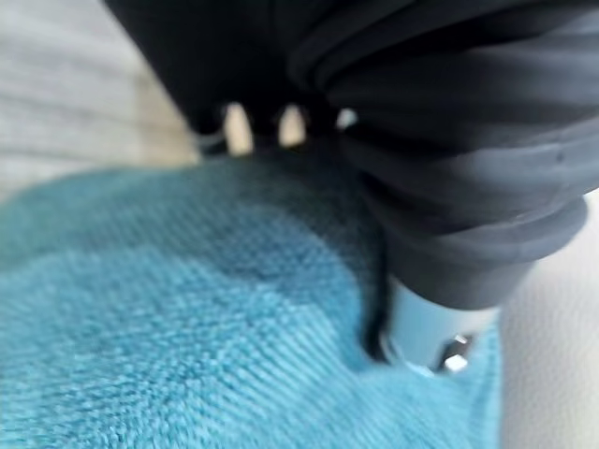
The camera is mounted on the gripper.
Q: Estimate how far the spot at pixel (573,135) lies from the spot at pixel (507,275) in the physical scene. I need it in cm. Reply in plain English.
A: Measured in 3D, the distance from the spot at pixel (507,275) to the spot at pixel (573,135) is 3.4 centimetres.
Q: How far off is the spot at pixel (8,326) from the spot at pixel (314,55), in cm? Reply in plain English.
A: A straight line from the spot at pixel (314,55) to the spot at pixel (8,326) would be 10.2 centimetres long.
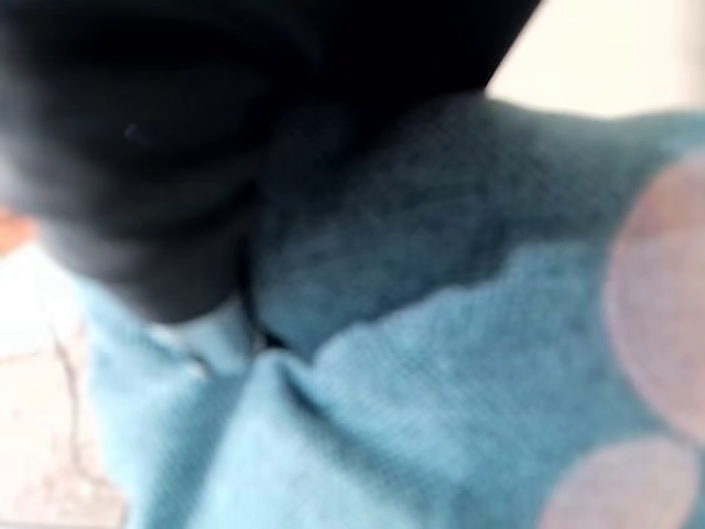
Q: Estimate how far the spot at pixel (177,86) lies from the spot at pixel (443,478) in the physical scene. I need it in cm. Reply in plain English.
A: Measured in 3D, the distance from the spot at pixel (443,478) to the spot at pixel (177,86) is 7.6 centimetres.
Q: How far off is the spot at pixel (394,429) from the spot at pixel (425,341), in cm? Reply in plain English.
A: A straight line from the spot at pixel (425,341) to the spot at pixel (394,429) would be 1.8 centimetres long.
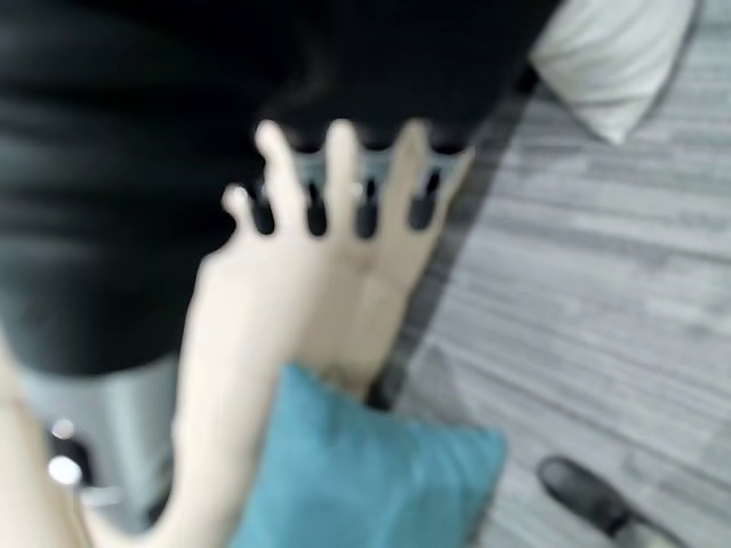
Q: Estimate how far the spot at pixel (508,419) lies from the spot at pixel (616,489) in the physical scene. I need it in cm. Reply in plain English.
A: Measured in 3D, the distance from the spot at pixel (616,489) to the spot at pixel (508,419) is 16.6 centimetres.
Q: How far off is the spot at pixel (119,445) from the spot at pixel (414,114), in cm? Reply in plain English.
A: A straight line from the spot at pixel (414,114) to the spot at pixel (119,445) would be 9.9 centimetres long.
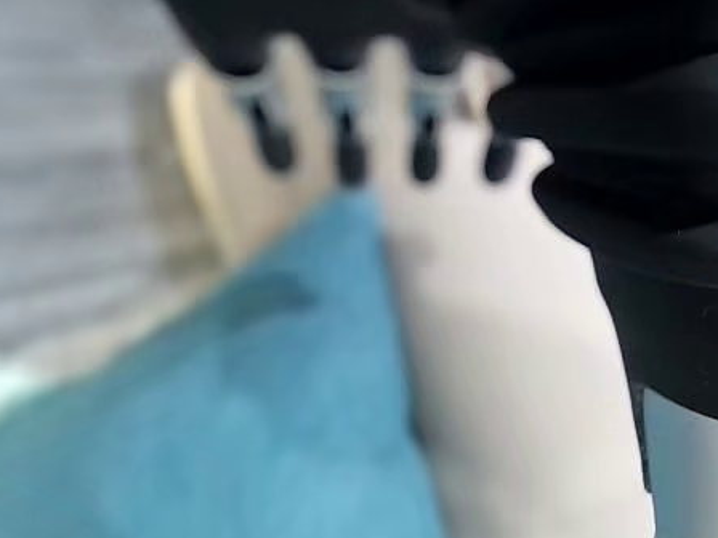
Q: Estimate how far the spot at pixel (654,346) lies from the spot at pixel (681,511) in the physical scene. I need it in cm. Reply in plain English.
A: Measured in 3D, the distance from the spot at pixel (681,511) to the spot at pixel (654,346) is 3.5 centimetres.
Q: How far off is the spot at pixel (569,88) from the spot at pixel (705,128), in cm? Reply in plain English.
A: A straight line from the spot at pixel (705,128) to the spot at pixel (569,88) would be 1.6 centimetres long.
